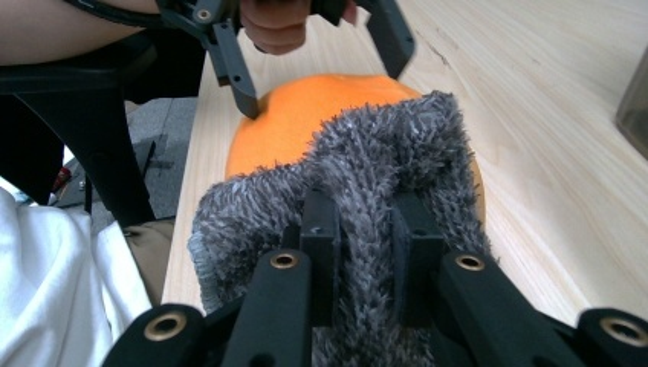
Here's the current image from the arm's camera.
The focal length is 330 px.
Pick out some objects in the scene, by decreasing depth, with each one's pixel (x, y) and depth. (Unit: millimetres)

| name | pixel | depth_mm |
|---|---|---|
| black chair | [80, 100] | 349 |
| white cloth | [68, 295] | 241 |

